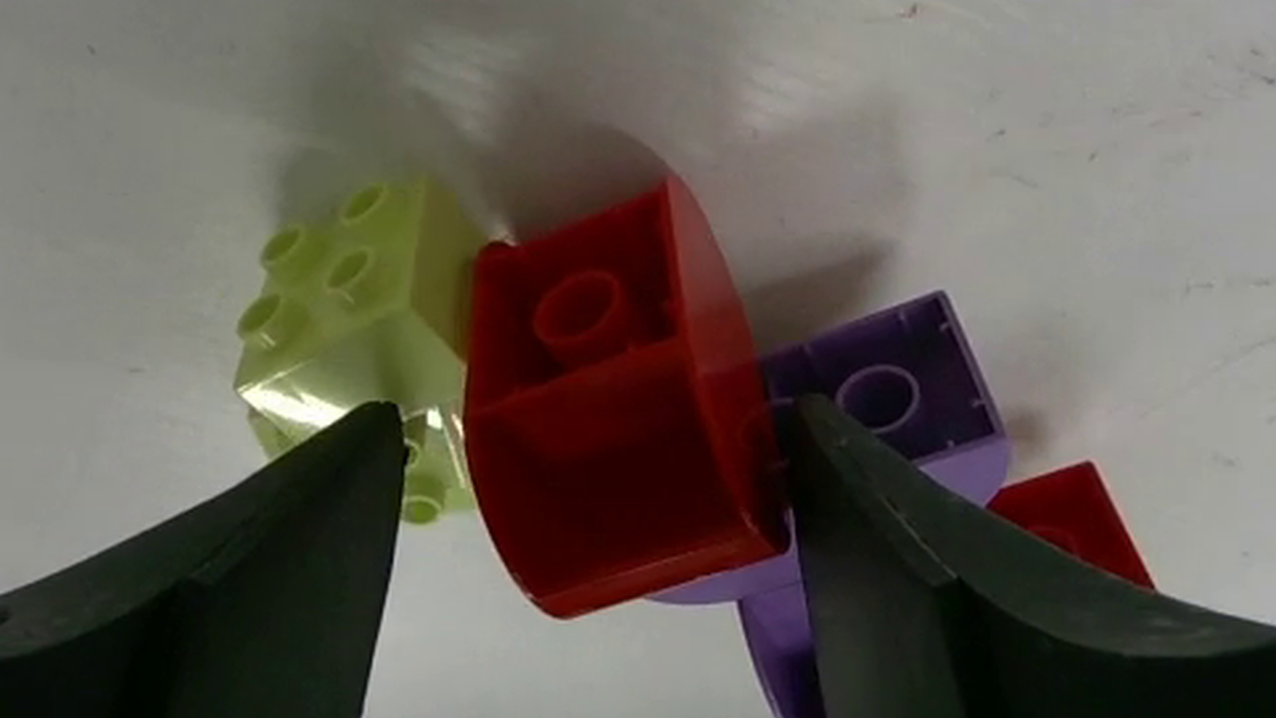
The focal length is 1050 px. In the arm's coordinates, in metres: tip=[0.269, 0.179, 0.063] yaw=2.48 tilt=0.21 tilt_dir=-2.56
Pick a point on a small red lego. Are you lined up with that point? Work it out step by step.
Small red lego: pixel (616, 402)
Going straight down, the gripper lands at: (595, 419)
Gap right in the picture ≈ 0.003 m
Gap up in the picture ≈ 0.016 m
Picture right, in the arm's axes = (cos(yaw), sin(yaw)) = (cos(2.48), sin(2.48)) = (-0.789, 0.614)
Picture up, in the arm's axes = (-sin(yaw), cos(yaw)) = (-0.614, -0.789)
Move = gap right × picture right + gap up × picture up = 0.003 × (-0.789, 0.614) + 0.016 × (-0.614, -0.789) = (-0.012, -0.011) m
Target = tip + move = (0.269, 0.179) + (-0.012, -0.011) = (0.257, 0.168) m
Distance to move = √((-0.012)² + (-0.011)²) = 0.016 m
Lined up (within 0.02 m)? 0.016 < 0.02, so yes
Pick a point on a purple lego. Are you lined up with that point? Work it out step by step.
Purple lego: pixel (899, 370)
Going straight down, the gripper lands at: (595, 419)
Gap right in the picture ≈ 0.047 m
Gap up in the picture ≈ -0.002 m
Picture right, in the arm's axes = (cos(yaw), sin(yaw)) = (cos(2.48), sin(2.48)) = (-0.789, 0.614)
Picture up, in the arm's axes = (-sin(yaw), cos(yaw)) = (-0.614, -0.789)
Move = gap right × picture right + gap up × picture up = 0.047 × (-0.789, 0.614) + (-0.002) × (-0.614, -0.789) = (-0.036, 0.030) m
Target = tip + move = (0.269, 0.179) + (-0.036, 0.030) = (0.233, 0.209) m
Distance to move = √((-0.036)² + 0.030²) = 0.047 m
Lined up (within 0.02 m)? 0.047 ≥ 0.02, so no
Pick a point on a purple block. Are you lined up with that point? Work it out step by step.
Purple block: pixel (775, 613)
Going straight down, the gripper lands at: (595, 419)
Gap right in the picture ≈ 0.028 m
Gap up in the picture ≈ -0.039 m
Picture right, in the arm's axes = (cos(yaw), sin(yaw)) = (cos(2.48), sin(2.48)) = (-0.789, 0.614)
Picture up, in the arm's axes = (-sin(yaw), cos(yaw)) = (-0.614, -0.789)
Move = gap right × picture right + gap up × picture up = 0.028 × (-0.789, 0.614) + (-0.039) × (-0.614, -0.789) = (0.002, 0.048) m
Target = tip + move = (0.269, 0.179) + (0.002, 0.048) = (0.271, 0.227) m
Distance to move = √(0.002² + 0.048²) = 0.048 m
Lined up (within 0.02 m)? 0.048 ≥ 0.02, so no
